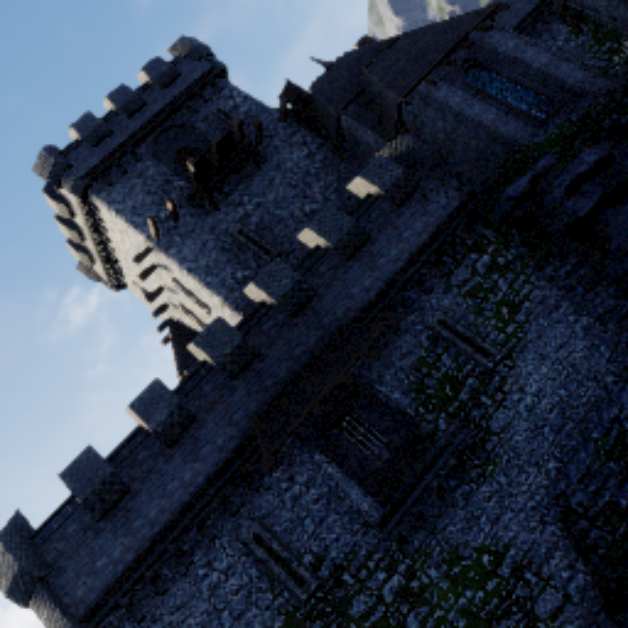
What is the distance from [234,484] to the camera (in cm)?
2581

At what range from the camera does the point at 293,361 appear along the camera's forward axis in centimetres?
2720

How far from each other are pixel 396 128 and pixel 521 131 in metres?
4.91

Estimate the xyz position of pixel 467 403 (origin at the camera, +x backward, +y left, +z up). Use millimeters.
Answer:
(-27220, -4573, -2538)

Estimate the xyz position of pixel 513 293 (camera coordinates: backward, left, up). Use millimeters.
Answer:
(-28983, -6567, 994)

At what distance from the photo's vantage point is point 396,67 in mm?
34213

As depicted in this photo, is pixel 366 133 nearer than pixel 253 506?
No

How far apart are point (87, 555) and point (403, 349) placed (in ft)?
39.4

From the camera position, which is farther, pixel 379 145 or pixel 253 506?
pixel 379 145

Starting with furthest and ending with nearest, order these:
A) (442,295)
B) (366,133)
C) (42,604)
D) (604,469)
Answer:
(366,133), (442,295), (604,469), (42,604)

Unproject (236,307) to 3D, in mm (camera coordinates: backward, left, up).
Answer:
(-34722, 3477, 414)

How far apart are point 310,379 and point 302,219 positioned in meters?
12.0

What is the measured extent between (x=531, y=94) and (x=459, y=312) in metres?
10.8

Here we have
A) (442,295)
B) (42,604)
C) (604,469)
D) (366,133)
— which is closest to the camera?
(42,604)

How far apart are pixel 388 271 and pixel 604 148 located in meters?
8.87

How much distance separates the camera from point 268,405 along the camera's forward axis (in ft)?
86.9

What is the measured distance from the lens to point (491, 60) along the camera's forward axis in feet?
110

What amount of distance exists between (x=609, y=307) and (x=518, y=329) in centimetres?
301

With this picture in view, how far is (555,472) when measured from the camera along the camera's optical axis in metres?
26.4

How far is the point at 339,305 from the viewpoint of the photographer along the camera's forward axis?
28146 mm

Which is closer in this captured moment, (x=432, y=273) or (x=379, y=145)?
(x=432, y=273)

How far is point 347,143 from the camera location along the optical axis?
37961 millimetres

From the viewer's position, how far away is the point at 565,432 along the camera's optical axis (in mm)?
26943
